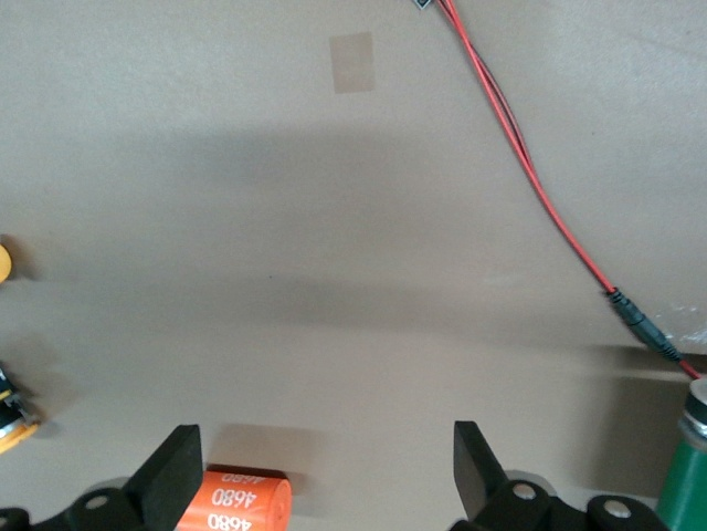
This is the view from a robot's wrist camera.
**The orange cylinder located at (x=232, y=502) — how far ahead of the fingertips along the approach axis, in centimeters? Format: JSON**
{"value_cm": 15.2}

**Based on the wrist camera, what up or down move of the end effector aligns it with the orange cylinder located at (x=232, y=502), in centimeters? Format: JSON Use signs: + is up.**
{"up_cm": -13.0}

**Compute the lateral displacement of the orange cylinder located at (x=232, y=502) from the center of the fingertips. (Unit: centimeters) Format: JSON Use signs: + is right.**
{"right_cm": -8.6}

